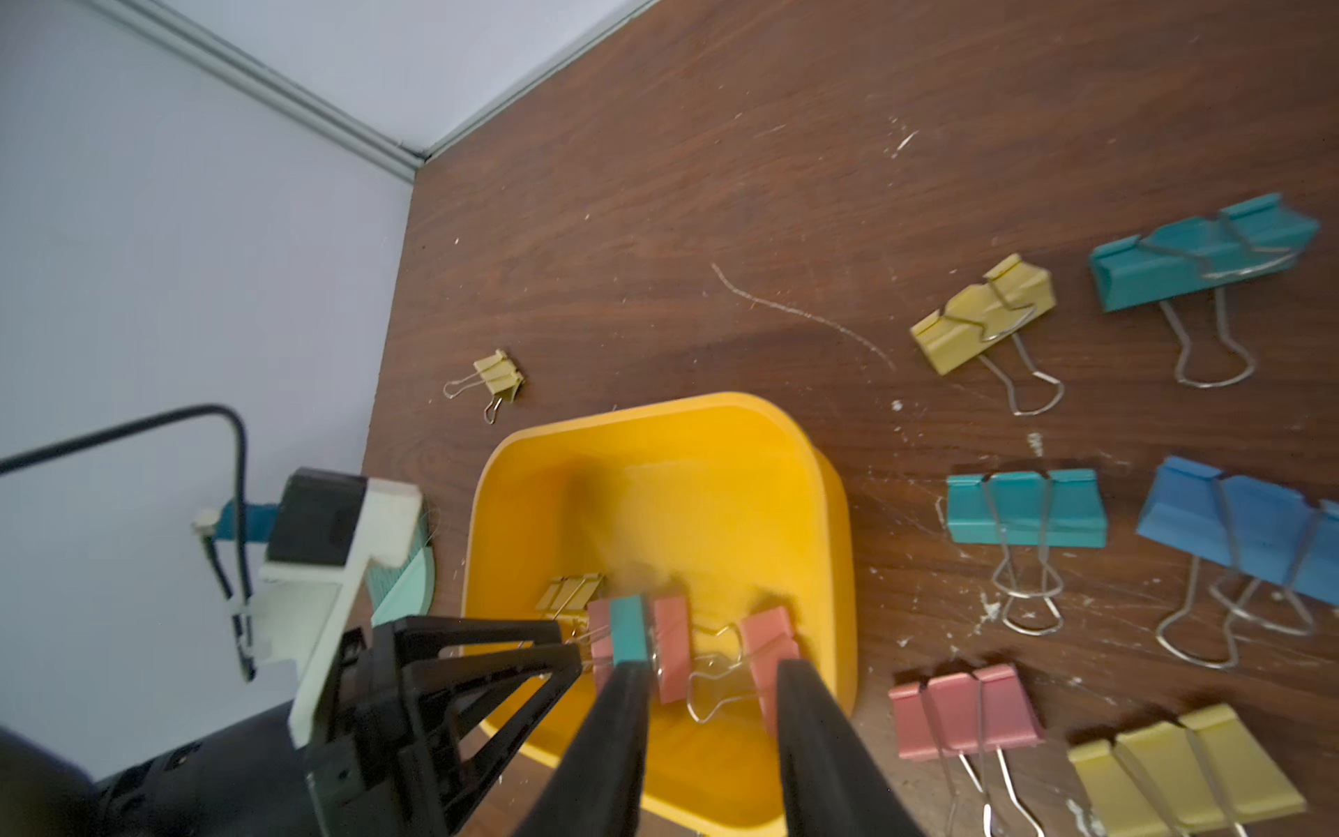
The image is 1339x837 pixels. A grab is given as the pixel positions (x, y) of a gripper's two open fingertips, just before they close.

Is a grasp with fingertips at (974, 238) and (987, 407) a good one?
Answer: No

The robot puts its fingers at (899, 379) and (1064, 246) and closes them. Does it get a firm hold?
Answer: Yes

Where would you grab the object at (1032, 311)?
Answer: [[902, 371], [1069, 259]]

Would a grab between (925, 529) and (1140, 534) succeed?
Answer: Yes

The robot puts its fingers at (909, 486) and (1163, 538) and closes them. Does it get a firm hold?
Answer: No

